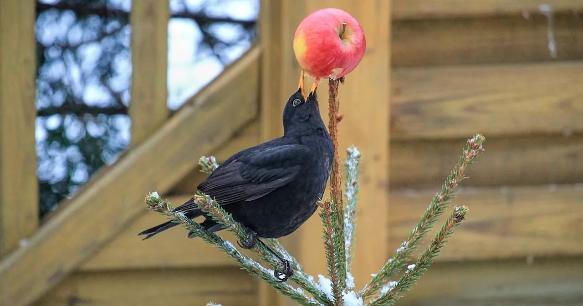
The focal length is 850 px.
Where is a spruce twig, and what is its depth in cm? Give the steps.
Pixel: (335, 194)
Opposite edges: (334, 80), (339, 301)
Apparent size = √((339 − 334)² + (301 − 80)²) = 221 px
True size ≈ 22.3 cm
Distance = focal length × true size ÷ apparent size = 850 × 22.3 ÷ 221 = 85.8 cm
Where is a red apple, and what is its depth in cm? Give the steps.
Pixel: (329, 43)
Opposite edges: (295, 58), (362, 29)
Apparent size = √((362 − 295)² + (58 − 29)²) = 73 px
True size ≈ 6.9 cm
Distance = focal length × true size ÷ apparent size = 850 × 6.9 ÷ 73 = 80.3 cm
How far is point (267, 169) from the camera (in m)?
0.981
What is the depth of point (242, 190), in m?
0.980
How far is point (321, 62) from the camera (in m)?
0.806
